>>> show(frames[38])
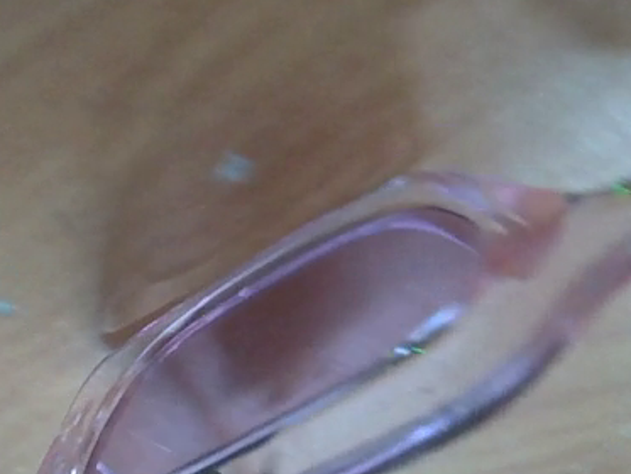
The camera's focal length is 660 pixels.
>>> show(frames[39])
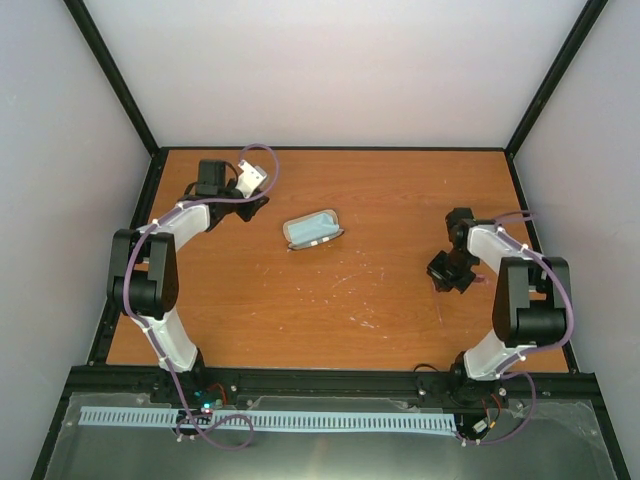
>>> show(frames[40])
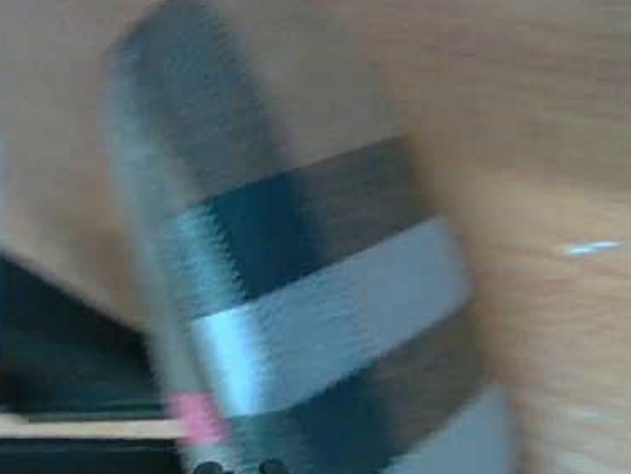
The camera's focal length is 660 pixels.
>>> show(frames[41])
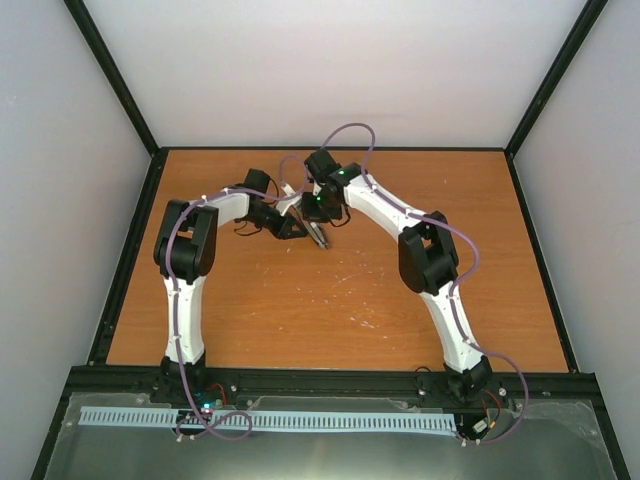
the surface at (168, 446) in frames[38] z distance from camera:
10 cm
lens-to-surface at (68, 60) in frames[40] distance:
17 cm
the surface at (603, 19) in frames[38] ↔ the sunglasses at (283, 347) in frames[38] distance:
6 cm
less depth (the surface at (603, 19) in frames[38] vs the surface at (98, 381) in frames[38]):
the surface at (603, 19) in frames[38]
